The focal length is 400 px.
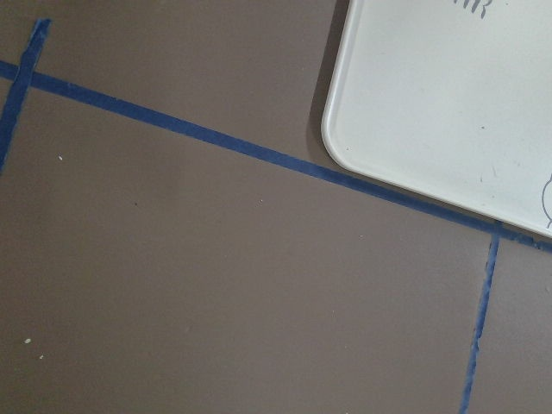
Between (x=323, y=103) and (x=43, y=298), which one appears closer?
(x=43, y=298)

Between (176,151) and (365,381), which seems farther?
(365,381)

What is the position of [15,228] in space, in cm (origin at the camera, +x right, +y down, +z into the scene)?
(-16.0, 1.2, 24.6)

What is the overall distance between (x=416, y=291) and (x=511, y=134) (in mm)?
182

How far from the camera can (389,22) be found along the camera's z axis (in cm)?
33.6

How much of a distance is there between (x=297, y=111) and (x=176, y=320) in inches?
7.00

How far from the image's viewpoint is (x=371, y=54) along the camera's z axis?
330 millimetres

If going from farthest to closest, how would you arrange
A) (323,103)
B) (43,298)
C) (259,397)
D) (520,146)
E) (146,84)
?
(520,146)
(323,103)
(259,397)
(146,84)
(43,298)

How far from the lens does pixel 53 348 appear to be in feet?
0.827

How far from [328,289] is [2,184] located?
23.4cm

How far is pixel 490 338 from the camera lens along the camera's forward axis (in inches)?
14.71

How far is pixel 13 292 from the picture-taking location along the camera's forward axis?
0.245 metres

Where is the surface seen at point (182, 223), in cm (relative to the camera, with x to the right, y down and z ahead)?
(-6.6, 1.0, 28.0)

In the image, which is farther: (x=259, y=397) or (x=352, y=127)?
(x=352, y=127)

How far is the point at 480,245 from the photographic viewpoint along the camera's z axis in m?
0.371

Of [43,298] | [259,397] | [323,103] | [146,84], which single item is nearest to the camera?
[43,298]

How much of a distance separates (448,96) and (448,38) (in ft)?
0.169

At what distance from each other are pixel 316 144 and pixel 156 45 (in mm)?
135

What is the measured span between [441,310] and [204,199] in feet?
0.754

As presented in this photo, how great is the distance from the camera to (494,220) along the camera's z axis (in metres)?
0.377

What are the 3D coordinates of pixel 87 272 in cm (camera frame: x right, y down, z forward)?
(-12.2, 4.1, 25.9)

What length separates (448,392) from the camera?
1.169 feet

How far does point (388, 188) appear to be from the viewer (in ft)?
1.106
